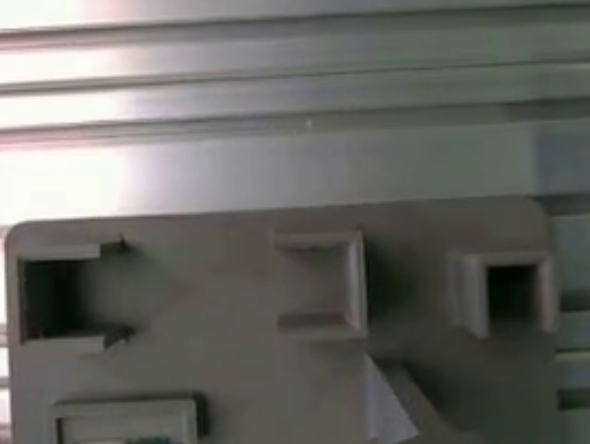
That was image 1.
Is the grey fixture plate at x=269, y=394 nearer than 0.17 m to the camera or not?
no

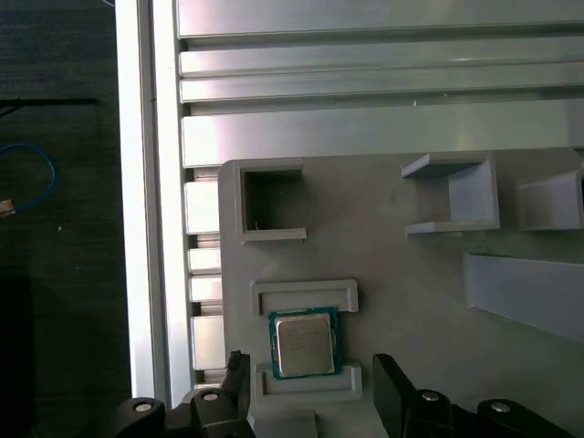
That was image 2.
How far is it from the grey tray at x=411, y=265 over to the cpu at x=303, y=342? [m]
0.076 m

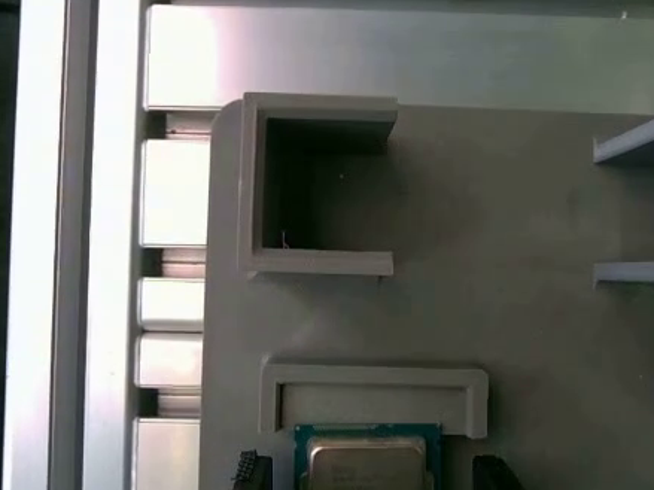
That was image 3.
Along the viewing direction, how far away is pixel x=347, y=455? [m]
0.146 m

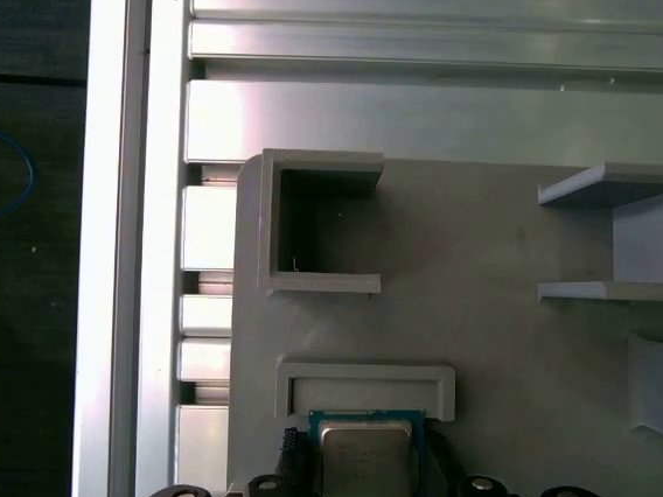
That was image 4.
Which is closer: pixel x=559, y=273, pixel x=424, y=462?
pixel x=424, y=462

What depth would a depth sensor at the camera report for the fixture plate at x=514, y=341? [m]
0.160 m

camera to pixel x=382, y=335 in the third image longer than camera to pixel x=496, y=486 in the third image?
yes

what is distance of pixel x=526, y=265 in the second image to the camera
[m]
0.160 m

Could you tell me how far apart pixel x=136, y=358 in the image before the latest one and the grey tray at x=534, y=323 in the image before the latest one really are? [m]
0.112 m

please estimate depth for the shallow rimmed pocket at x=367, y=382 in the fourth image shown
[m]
0.149 m

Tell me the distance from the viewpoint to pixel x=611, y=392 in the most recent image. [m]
0.159 m

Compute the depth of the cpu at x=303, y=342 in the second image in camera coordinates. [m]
0.192 m

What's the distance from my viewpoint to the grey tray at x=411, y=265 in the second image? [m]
0.209 m

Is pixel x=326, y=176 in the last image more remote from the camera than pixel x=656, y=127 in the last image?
no

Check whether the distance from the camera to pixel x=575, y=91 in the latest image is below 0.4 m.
yes

